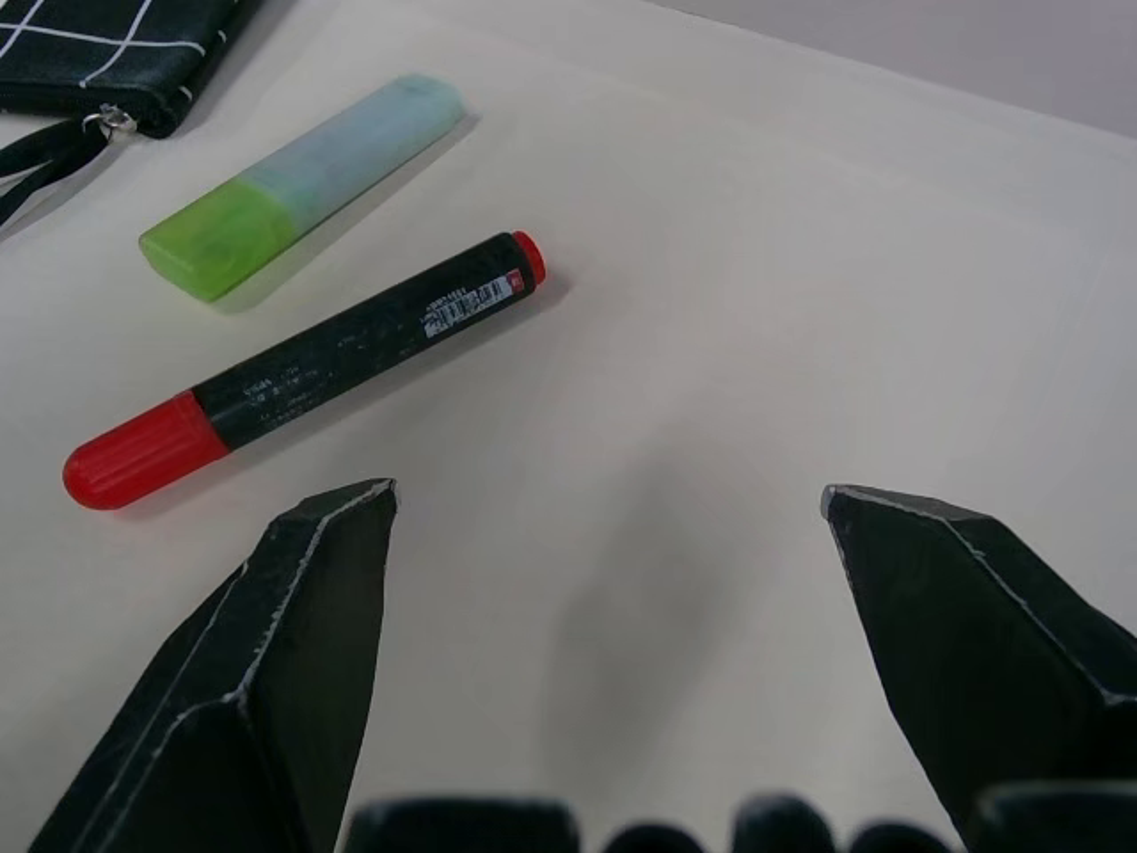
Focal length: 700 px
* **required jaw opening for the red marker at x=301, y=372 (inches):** 0.7
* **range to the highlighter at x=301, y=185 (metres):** 0.223
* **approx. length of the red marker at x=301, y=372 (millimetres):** 135
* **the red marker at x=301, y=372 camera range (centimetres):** 18.0
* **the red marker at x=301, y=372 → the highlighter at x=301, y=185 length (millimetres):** 78
